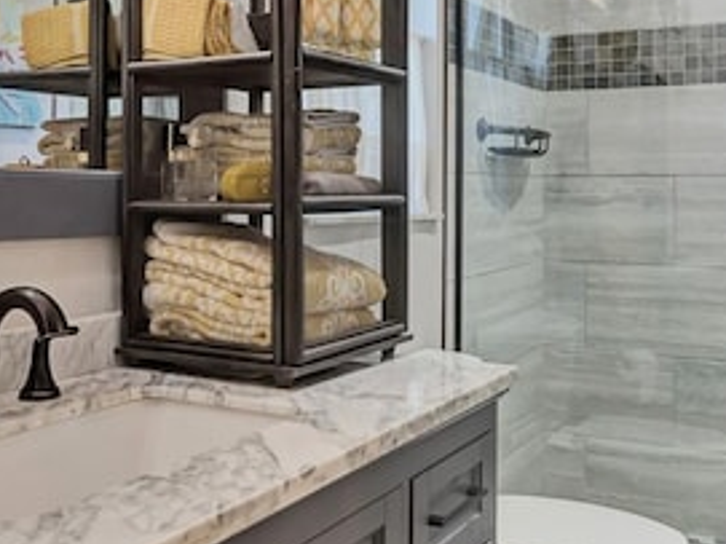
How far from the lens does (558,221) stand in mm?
3030

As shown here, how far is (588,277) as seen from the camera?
3.02m

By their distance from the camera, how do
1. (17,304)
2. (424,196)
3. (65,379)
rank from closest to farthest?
(17,304)
(65,379)
(424,196)

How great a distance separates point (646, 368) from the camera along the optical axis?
2.97 metres

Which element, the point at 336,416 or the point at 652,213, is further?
the point at 652,213

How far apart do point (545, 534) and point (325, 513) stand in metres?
1.11

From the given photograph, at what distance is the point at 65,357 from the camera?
4.75 ft

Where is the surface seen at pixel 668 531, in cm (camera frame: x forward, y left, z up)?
(207, -69, -58)

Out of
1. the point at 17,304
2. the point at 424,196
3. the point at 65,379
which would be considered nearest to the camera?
the point at 17,304

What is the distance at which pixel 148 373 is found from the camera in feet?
4.85

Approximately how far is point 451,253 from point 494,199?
0.92 ft

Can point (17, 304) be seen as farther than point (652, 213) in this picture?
No

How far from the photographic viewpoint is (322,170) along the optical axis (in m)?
1.52

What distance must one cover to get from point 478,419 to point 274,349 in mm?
366

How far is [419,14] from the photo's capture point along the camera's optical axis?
2.50 m

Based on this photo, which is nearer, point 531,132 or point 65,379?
point 65,379

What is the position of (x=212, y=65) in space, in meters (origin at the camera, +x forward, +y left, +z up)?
(1.40, 0.23, 0.32)

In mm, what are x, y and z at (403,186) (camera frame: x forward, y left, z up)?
(1673, -76, 159)

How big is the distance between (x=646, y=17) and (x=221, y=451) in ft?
7.70

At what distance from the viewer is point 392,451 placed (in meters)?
1.24

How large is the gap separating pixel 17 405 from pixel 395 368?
0.58m

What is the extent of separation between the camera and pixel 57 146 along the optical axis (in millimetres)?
1453

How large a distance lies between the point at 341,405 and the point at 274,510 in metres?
0.34
